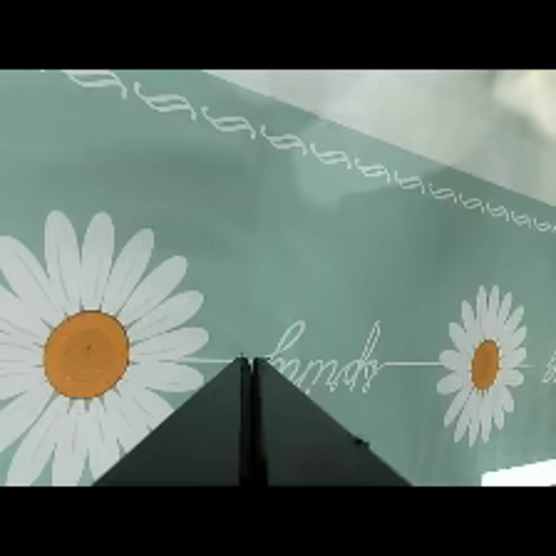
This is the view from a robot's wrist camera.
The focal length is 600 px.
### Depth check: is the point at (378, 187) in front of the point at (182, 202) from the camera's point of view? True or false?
False.

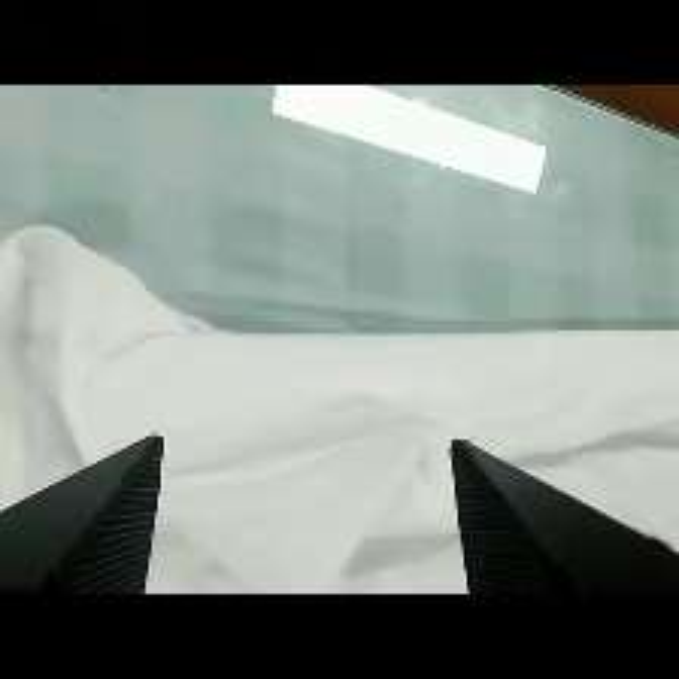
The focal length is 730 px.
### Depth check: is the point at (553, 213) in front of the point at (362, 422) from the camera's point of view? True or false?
False.

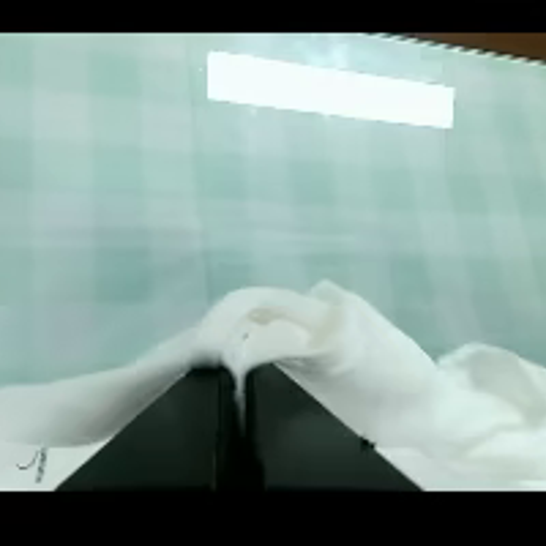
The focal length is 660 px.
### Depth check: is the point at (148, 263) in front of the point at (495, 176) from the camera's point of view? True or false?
True.

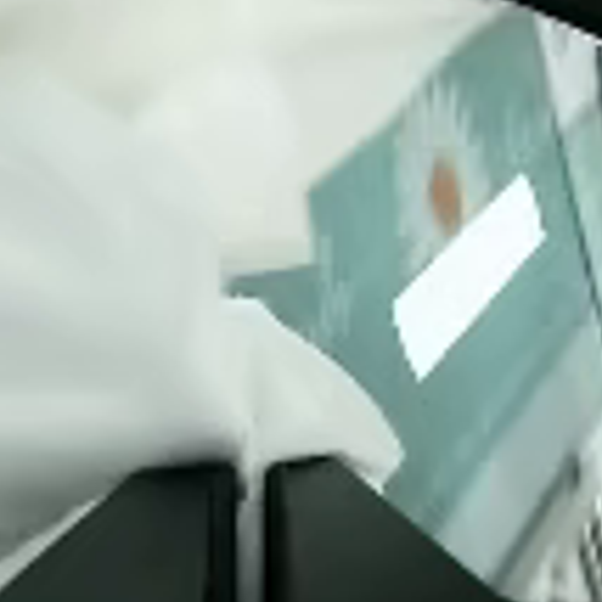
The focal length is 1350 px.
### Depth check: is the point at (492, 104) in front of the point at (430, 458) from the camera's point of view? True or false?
False.

